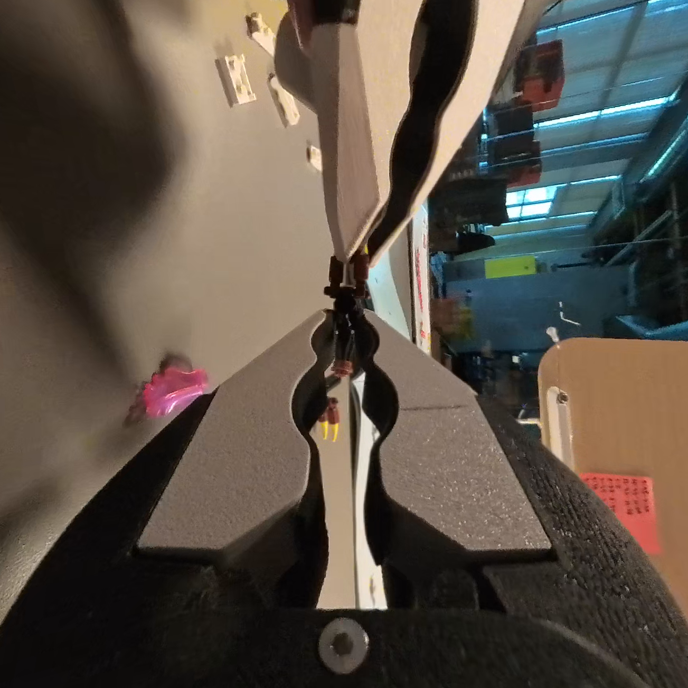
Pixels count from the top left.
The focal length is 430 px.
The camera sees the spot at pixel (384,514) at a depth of 7 centimeters.
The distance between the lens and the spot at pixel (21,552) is 9 centimeters.
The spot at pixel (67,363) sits 10 centimeters from the camera.
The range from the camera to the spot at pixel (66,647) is 5 centimeters.
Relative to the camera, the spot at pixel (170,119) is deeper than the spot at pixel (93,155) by 3 centimeters.
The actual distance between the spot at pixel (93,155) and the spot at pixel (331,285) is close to 7 centimeters.
